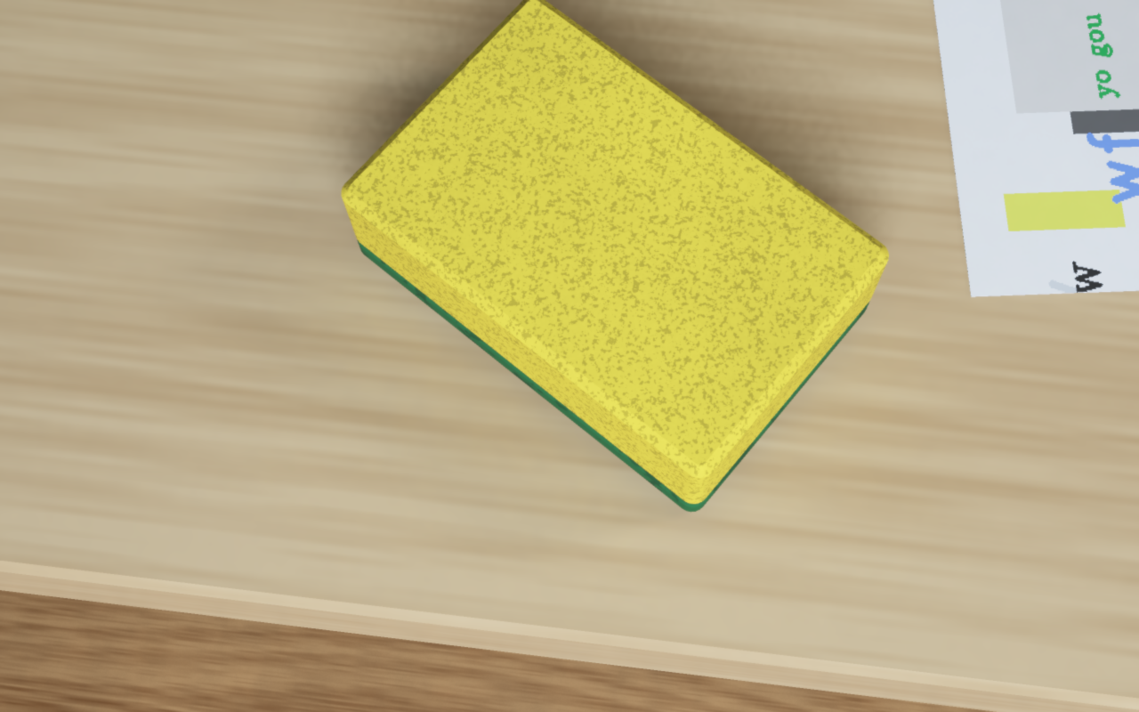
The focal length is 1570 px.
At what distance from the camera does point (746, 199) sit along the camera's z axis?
322 millimetres

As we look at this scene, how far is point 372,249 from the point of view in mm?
341

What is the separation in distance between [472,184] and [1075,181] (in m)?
0.14

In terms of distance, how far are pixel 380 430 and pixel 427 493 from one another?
0.02 m

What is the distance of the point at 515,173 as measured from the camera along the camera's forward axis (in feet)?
1.06

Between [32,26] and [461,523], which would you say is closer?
[461,523]

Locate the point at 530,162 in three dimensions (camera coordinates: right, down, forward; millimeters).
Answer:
(-8, -40, 325)

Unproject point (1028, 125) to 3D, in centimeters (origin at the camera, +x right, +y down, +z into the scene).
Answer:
(10.5, -5.3, 36.0)

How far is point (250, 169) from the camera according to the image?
1.180ft

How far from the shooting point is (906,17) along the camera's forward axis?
1.214ft

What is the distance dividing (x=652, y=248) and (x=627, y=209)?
1.0 centimetres

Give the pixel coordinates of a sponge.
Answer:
[613, 249]

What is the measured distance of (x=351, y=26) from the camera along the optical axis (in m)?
0.37

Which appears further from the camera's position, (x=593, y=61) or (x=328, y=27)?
(x=328, y=27)

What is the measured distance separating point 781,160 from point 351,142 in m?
0.10

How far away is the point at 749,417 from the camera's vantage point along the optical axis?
307mm

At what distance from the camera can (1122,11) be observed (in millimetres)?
369

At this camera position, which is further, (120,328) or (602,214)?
(120,328)
